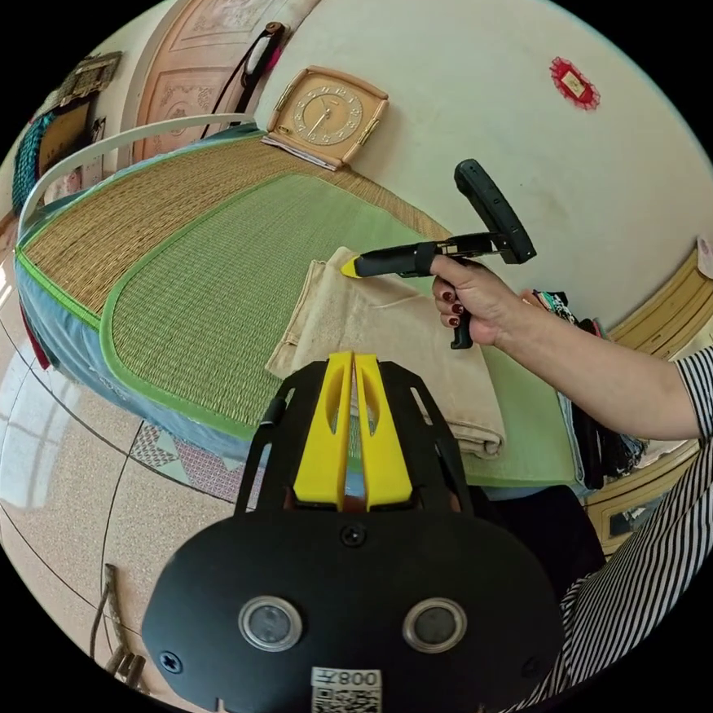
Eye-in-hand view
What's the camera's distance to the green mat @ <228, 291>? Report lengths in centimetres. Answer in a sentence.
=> The green mat @ <228, 291> sits about 32.8 cm away.
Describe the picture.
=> A fisheye view from a black gripper with yellow jaws shows a bed with woven mats and a folded beige cloth, while a person in a striped top holds another black and yellow device.
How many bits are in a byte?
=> Eight bits
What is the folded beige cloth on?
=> The folded beige cloth is on the green mat on the bed.
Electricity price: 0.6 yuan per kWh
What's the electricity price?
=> 0.6 yuan per kWh
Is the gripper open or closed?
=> Nearly or fully closed
